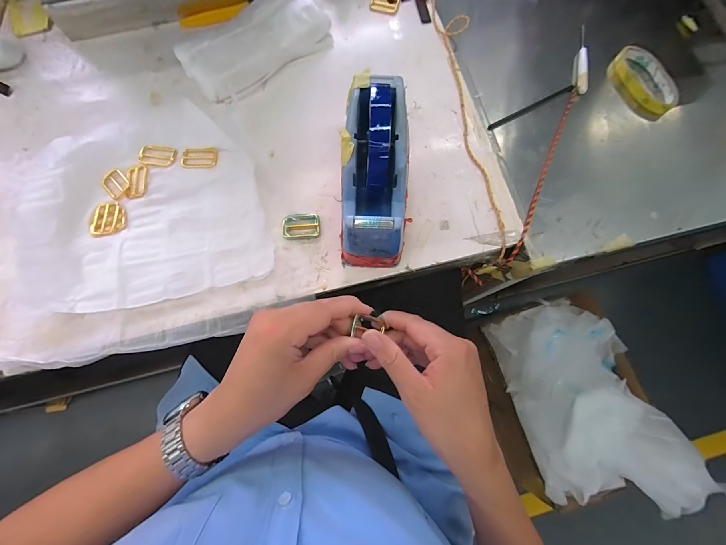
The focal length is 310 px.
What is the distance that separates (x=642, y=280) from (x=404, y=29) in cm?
169.2

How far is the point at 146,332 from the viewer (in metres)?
0.367

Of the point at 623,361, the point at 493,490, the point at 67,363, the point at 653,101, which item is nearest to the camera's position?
the point at 493,490

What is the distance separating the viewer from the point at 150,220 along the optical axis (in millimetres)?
398

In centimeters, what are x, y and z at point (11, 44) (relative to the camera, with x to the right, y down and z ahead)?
(-51.1, -33.2, 45.5)

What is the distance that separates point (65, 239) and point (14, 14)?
1.380 feet

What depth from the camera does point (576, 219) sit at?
1.305 feet

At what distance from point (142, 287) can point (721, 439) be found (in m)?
1.754

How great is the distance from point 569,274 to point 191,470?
3.663ft

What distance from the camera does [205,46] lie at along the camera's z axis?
429 mm

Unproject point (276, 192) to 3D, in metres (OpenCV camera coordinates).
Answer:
(-0.112, -0.103, 0.403)

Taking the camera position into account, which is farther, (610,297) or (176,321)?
(610,297)

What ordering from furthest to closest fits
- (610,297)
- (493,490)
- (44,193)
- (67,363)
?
1. (610,297)
2. (44,193)
3. (67,363)
4. (493,490)

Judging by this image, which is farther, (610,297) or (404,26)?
(610,297)

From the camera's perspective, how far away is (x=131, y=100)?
0.453m

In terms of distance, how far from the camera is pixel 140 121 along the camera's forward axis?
0.440m

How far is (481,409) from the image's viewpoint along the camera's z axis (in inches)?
10.13

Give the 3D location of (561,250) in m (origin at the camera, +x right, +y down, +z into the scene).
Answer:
(0.249, -0.028, 0.392)

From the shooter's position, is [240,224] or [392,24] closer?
[240,224]

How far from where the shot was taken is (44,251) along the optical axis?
36.9 centimetres

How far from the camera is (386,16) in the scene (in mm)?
489

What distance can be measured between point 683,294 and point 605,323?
100.3 cm

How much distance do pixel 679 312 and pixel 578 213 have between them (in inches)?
58.69
